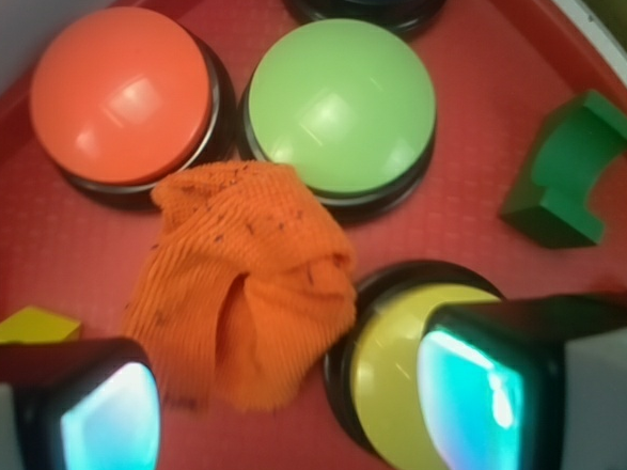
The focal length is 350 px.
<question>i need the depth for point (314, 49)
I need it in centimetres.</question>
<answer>13.3</answer>
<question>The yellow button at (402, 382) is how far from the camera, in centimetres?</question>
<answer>12.4</answer>
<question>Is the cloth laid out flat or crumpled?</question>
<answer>The cloth is crumpled and bunched up.</answer>
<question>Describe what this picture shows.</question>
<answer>A robot gripper is over a red surface holding several coloured domed buttons with black bases, a piece of fabric and a couple of small blocks.</answer>
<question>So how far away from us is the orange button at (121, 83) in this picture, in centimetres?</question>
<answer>12.4</answer>
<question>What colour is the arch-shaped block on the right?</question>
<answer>The arch-shaped block is green.</answer>
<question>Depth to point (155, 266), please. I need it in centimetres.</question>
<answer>11.6</answer>
